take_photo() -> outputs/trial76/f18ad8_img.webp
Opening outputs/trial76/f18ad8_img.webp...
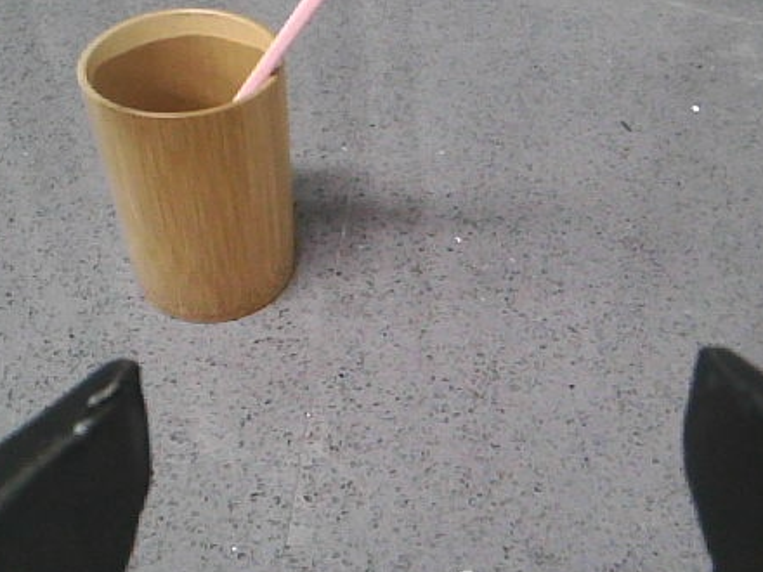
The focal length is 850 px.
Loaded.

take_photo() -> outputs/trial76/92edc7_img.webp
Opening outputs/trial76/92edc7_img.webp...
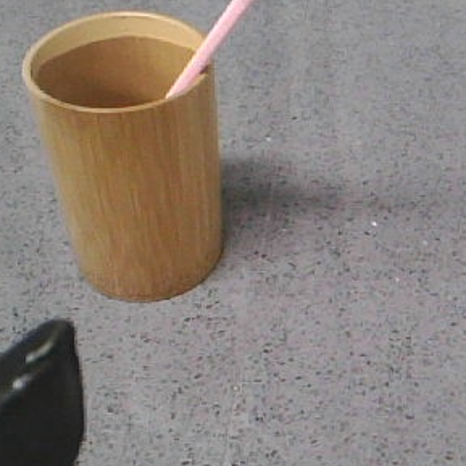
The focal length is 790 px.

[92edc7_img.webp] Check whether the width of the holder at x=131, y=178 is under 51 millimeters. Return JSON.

{"value": false}

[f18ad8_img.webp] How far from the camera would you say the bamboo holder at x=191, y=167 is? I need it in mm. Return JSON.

{"value_mm": 344}

